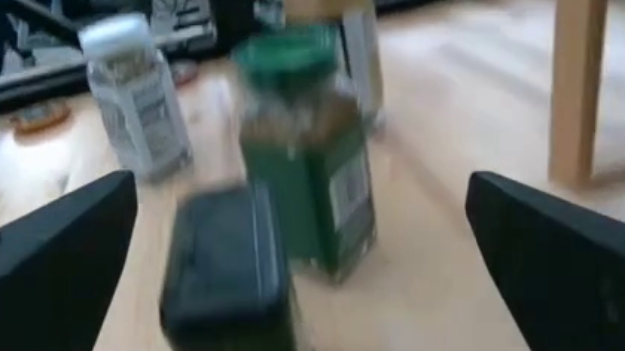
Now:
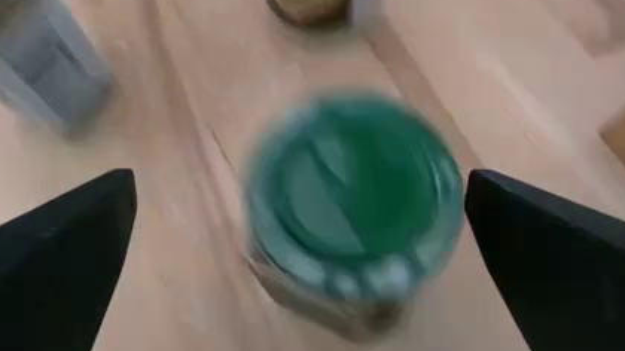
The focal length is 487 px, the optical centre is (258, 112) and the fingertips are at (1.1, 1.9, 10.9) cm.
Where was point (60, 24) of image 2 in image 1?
[168, 96]
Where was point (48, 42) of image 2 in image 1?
[159, 99]
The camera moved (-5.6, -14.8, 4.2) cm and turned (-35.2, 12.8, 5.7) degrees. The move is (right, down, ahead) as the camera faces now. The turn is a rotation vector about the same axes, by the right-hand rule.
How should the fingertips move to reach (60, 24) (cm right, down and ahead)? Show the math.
Same point in image 1: (168, 96)
Lens distortion: small
Corrected for the turn = (168, 96) rotated by (35.2, -12.8, -5.7) degrees = (-16, -254)
Parallax in y = -254 - 24 = -278 px
Pixels from centre = -254 - 112 = -366 px
Depth = (focal length × move down - pixels from centre × move ahead) / parallax = (487 × (-14.8) - (-366) × 4.2) / (-278) = (-7207.6 - (-1537.2)) / (-278) = -5670.4 / (-278) = 20.4 cm
Right of the camera = (x - centre x) × depth / focal length = (60 - 258) × 20.4 / 487 = -8.3 cm
Down from the camera = (y - centre y) × depth / focal length = (24 - 112) × 20.4 / 487 = -3.7 cm
From the fingertips = (right, down, depth) - fingertips = (-8.3, -3.7, 20.4) - (1.1, 1.9, 10.9) = (-9.4, -5.6, 9.5) cm
Is that point where the fingertips would close? no
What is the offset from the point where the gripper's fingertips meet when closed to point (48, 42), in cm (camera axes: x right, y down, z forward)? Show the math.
Same point in image 1: (159, 99)
Lens distortion: small
Corrected for the turn = (159, 99) rotated by (35.2, -12.8, -5.7) degrees = (-27, -248)
Parallax in y = -248 - 42 = -290 px
Pixels from centre = -248 - 112 = -360 px
Depth = (focal length × move down - pixels from centre × move ahead) / parallax = (487 × (-14.8) - (-360) × 4.2) / (-290) = (-7207.6 - (-1512)) / (-290) = -5695.6 / (-290) = 19.6 cm
Right of the camera = (x - centre x) × depth / focal length = (48 - 258) × 19.6 / 487 = -8.5 cm
Down from the camera = (y - centre y) × depth / focal length = (42 - 112) × 19.6 / 487 = -2.8 cm
From the fingertips = (right, down, depth) - fingertips = (-8.5, -2.8, 19.6) - (1.1, 1.9, 10.9) = (-9.6, -4.7, 8.7) cm
Is that point where the fingertips would close? no
